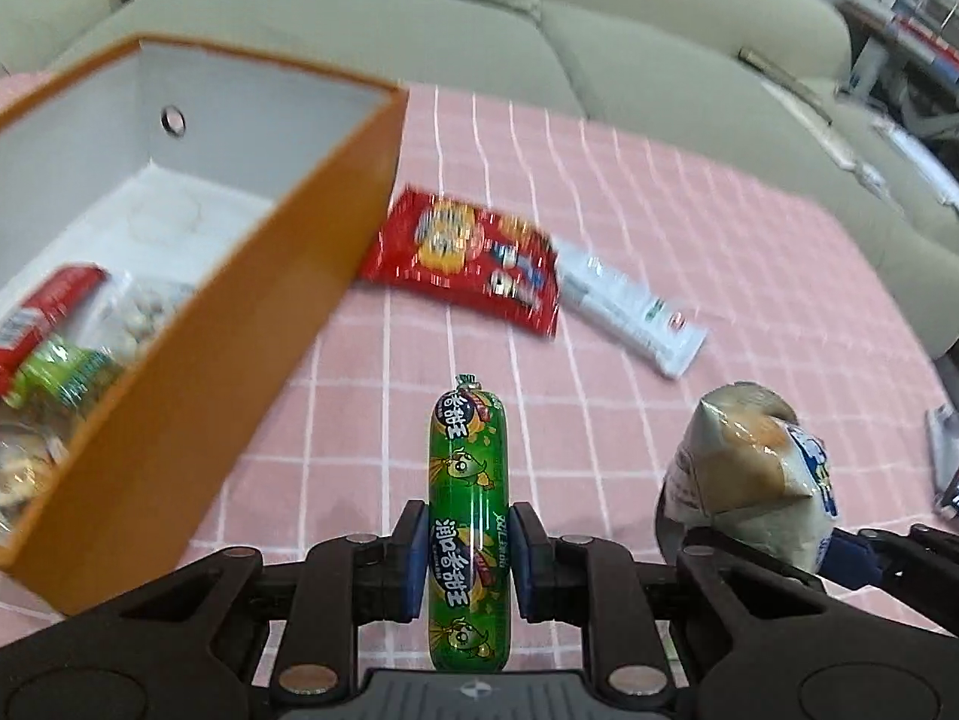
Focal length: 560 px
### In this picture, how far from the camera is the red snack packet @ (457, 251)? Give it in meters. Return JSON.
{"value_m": 0.340}

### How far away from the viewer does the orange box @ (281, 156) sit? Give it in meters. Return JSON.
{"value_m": 0.330}

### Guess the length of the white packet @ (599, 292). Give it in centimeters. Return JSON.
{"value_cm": 11.4}

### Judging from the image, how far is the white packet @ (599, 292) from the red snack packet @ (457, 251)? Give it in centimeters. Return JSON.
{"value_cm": 10.3}

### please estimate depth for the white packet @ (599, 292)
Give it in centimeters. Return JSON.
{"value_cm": 37.2}

